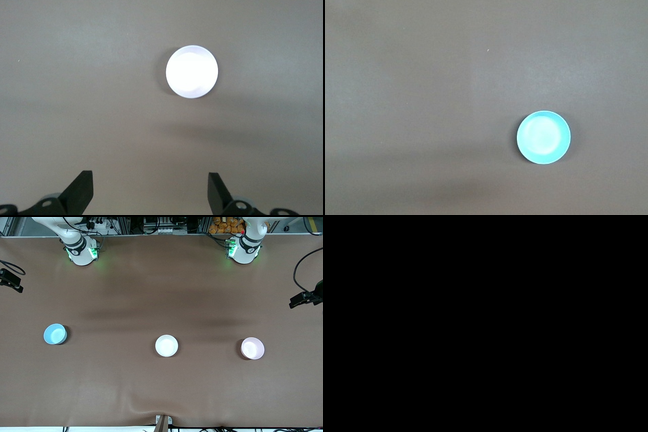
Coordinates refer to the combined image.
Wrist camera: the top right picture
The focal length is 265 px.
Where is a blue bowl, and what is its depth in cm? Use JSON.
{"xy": [543, 136], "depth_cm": 62.8}
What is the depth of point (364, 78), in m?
0.62
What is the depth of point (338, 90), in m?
0.62
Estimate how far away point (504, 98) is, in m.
0.63
